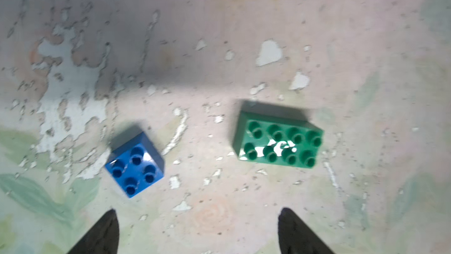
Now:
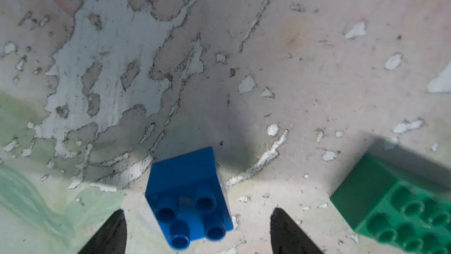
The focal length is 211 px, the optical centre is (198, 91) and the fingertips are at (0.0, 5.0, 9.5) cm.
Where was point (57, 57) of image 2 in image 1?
[41, 102]
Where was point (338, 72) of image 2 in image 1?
[201, 69]
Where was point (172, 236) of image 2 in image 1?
[125, 187]
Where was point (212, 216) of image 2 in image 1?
[144, 168]
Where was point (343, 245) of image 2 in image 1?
[258, 180]
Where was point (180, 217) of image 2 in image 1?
[127, 174]
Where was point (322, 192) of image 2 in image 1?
[225, 144]
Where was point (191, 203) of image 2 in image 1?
[130, 162]
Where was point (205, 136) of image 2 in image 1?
[138, 126]
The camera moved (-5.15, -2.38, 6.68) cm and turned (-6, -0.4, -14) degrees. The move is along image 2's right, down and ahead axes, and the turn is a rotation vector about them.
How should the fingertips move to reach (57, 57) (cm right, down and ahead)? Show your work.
Match in image 1: (41, 102)
Lens distortion: small, but non-square pixels can throw off triangulation
Depth: about 8.5 cm
Right of the camera = (x - centre x) * depth / focal length = (57 - 198) * 8.5 / 211 = -5.7 cm
Down from the camera = (y - centre y) * depth / focal length = (57 - 91) * 8.5 / 211 = -1.4 cm
From the fingertips = (right, down, depth) - fingertips = (-5.7, -1.4, 8.5) - (0.0, 5.0, 9.5) = (-5.7, -6.4, -1.0) cm
Would closing now pinch that exact spot? no
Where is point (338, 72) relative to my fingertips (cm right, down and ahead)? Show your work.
Match in image 1: (201, 69)
Lens distortion: small
Without the rotation = (201, 69) rotated by (6, 0.4, 14) degrees = (211, 48)
Disparity in x = 211 - 338 = -127 px
Pixels from centre = 211 - 198 = 13 px
Depth = (focal length * move right - pixels from centre * move ahead) / disparity = (211 * (-5.15) - 13 * 6.68) / (-127) = (-1086.65 - 86.84) / (-127) = -1173.49 / (-127) = 9.2 cm
Right of the camera = (x - centre x) * depth / focal length = (338 - 198) * 9.2 / 211 = 6.1 cm
Down from the camera = (y - centre y) * depth / focal length = (72 - 91) * 9.2 / 211 = -0.8 cm
From the fingertips = (right, down, depth) - fingertips = (6.1, -0.8, 9.2) - (0.0, 5.0, 9.5) = (6.1, -5.8, -0.3) cm
Would closing now pinch that exact spot? no
